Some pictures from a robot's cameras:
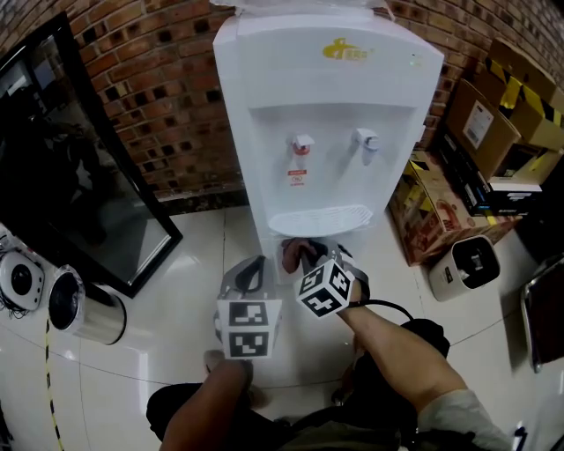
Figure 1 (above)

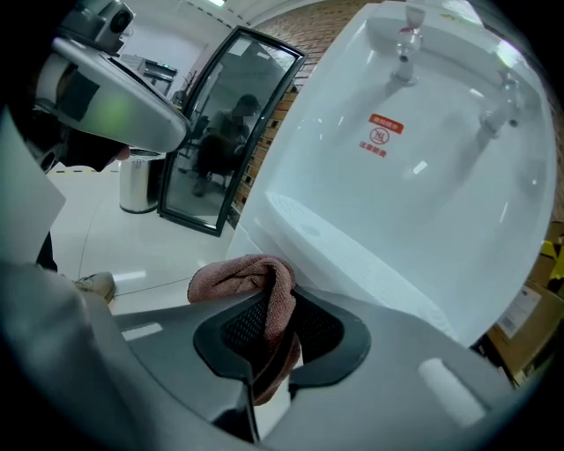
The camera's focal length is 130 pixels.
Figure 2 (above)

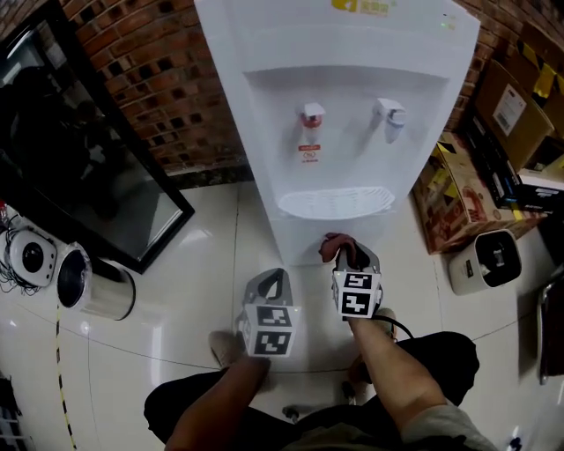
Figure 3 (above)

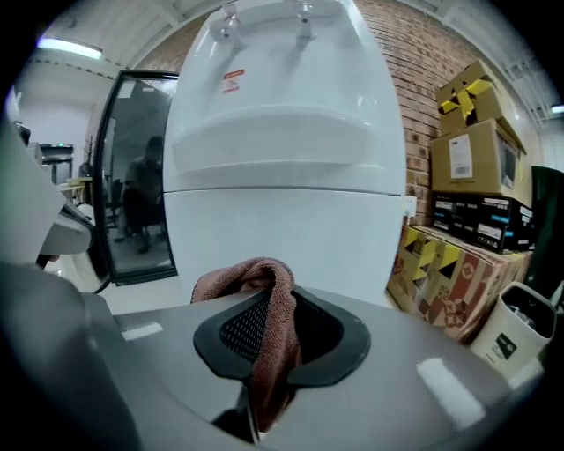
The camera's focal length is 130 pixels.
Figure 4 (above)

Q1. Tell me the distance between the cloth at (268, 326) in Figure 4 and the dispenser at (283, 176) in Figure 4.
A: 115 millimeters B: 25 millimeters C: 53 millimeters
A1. A

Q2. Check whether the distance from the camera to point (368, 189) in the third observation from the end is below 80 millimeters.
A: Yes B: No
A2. B

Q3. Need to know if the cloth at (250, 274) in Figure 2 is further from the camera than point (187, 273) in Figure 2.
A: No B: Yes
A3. A

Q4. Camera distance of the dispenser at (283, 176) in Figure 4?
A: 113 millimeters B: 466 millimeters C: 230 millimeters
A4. A

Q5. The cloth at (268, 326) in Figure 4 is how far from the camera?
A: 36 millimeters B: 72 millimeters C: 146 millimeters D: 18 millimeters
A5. B

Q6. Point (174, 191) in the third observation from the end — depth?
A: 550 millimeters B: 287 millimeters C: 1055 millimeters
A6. A

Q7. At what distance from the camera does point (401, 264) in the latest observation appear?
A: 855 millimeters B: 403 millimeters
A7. B

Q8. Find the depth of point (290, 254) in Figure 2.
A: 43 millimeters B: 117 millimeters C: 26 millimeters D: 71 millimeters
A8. B

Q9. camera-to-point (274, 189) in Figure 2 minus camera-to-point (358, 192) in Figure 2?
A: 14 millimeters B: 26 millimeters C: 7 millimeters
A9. B

